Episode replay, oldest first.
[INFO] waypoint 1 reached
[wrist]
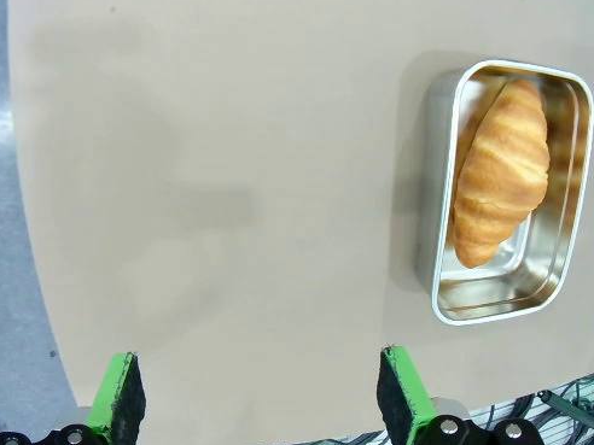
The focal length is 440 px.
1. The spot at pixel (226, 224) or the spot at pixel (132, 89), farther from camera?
The spot at pixel (226, 224)
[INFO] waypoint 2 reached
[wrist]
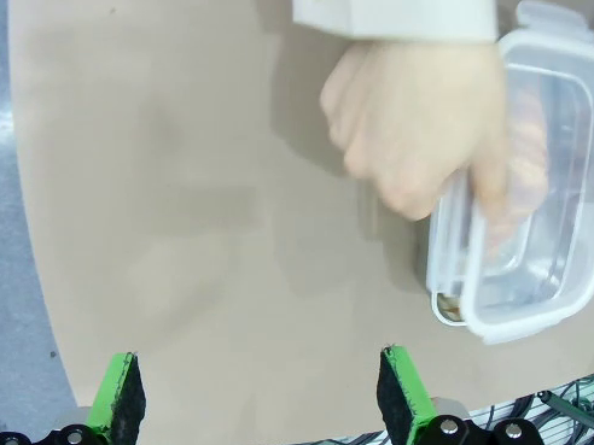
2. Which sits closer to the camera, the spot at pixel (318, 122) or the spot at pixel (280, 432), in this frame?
The spot at pixel (318, 122)
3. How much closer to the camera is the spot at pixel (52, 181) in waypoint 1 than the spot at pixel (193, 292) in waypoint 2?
47 millimeters
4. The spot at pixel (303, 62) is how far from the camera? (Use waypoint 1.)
277 millimeters
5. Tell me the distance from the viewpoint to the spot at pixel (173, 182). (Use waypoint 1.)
288 millimeters
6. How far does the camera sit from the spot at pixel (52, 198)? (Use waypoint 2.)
275 millimeters
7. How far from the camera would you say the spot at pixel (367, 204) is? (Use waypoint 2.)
319 millimeters
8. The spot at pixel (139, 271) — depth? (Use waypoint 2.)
305 millimeters
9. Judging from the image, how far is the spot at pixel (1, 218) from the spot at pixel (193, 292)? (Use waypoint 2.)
1106 millimeters
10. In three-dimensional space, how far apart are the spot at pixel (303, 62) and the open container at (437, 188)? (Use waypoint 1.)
126 millimeters
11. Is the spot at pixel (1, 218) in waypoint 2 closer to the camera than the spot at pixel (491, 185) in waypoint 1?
Nope
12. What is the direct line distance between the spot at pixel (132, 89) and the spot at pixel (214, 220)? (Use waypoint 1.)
106 millimeters
